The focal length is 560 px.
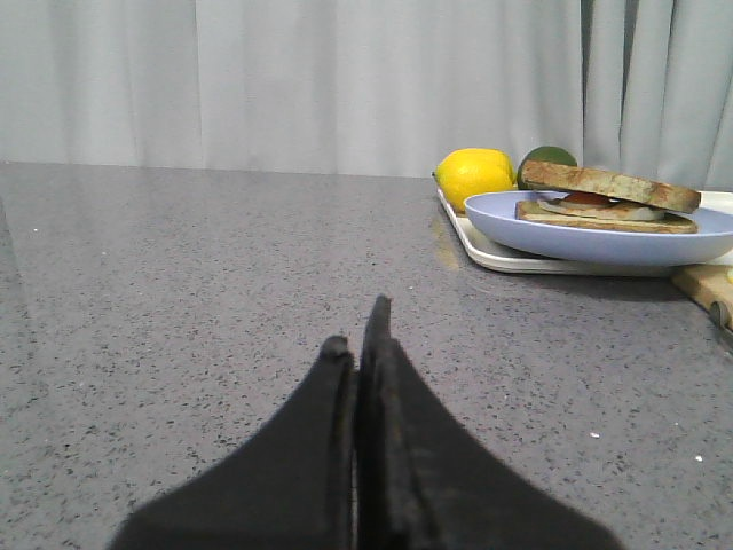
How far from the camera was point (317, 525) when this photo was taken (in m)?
0.054

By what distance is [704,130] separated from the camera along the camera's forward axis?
2.535 ft

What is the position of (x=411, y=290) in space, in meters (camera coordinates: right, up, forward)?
(0.033, -0.030, 0.412)

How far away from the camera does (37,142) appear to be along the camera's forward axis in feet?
2.498

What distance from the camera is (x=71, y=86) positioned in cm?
73.1

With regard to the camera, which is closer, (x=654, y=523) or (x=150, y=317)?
(x=654, y=523)

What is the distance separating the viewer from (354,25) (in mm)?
712

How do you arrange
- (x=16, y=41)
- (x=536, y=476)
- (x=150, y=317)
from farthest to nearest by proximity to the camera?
1. (x=16, y=41)
2. (x=150, y=317)
3. (x=536, y=476)

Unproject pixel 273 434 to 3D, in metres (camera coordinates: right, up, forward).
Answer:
(-0.013, -0.025, 0.076)

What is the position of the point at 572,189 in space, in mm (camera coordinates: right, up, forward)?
(173, 51, 477)

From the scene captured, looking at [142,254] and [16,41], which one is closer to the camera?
[142,254]

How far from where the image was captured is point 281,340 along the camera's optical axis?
1.100ft

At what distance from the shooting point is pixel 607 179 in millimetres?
457

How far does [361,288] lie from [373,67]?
1.356 ft

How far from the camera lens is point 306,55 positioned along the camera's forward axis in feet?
2.365

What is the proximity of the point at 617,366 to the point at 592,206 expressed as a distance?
18.7cm

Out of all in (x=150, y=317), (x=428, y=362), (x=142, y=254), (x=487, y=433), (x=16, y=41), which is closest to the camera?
(x=487, y=433)

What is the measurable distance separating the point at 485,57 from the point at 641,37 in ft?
0.667

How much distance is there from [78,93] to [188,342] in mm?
547

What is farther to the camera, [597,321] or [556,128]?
[556,128]

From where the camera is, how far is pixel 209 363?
31.0 centimetres

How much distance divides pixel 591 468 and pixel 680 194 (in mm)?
290

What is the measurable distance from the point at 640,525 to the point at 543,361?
0.386 feet
